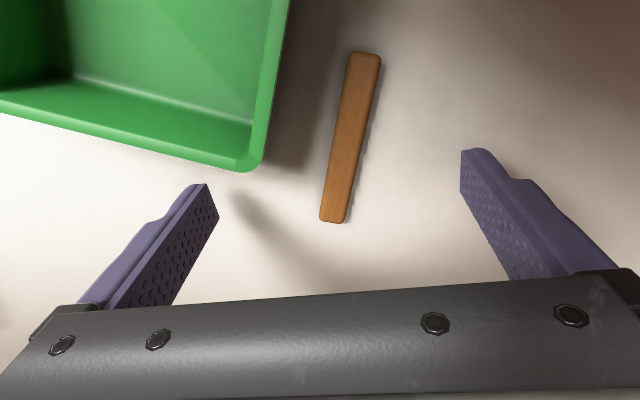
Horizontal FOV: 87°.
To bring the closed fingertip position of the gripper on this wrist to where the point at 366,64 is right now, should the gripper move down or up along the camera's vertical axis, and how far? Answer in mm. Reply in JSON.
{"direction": "up", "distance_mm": 49}

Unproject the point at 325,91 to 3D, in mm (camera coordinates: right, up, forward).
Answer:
(2, 48, 150)

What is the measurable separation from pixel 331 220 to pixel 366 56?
8.1 cm

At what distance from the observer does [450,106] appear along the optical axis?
0.491 feet

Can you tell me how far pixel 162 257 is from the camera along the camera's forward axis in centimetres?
11.7

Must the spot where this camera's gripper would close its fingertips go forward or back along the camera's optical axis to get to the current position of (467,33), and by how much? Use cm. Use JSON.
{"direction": "back", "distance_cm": 1.8}

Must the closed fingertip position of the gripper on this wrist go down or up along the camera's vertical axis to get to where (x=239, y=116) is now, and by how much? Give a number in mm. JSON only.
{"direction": "up", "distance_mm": 32}

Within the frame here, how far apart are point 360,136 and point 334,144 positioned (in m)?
0.012

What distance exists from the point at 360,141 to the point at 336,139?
0.011 m

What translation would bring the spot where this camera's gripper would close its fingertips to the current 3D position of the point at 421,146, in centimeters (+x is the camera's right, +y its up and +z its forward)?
(4.3, 1.9, 0.7)

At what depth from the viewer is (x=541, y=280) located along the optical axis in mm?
60

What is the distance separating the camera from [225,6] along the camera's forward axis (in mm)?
133

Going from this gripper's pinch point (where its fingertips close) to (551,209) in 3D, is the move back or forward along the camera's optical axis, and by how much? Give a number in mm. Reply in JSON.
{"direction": "back", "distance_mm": 56}

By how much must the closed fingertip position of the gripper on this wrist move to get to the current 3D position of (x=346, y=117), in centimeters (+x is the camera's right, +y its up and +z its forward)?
(0.7, 3.0, -0.3)

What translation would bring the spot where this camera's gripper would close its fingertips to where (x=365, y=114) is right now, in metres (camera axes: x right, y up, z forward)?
(0.015, 0.031, -0.004)

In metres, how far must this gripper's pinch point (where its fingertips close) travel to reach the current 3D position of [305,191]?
0.028

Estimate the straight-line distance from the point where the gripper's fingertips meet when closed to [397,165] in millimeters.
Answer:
37

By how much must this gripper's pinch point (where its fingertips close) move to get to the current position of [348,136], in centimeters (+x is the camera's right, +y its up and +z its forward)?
(0.8, 2.3, 0.1)

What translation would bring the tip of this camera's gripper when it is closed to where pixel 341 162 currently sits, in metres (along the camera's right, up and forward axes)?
(0.005, 0.012, 0.008)

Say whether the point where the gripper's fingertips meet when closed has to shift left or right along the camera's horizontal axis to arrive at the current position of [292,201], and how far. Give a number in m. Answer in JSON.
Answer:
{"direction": "left", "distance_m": 0.019}
